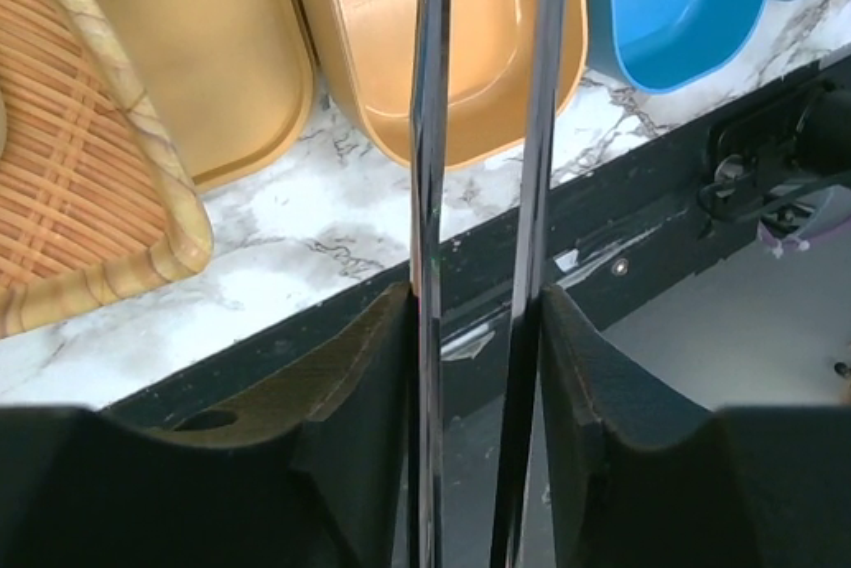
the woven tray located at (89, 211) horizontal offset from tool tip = 11.7 centimeters left.
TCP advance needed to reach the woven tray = 4.2 centimeters.
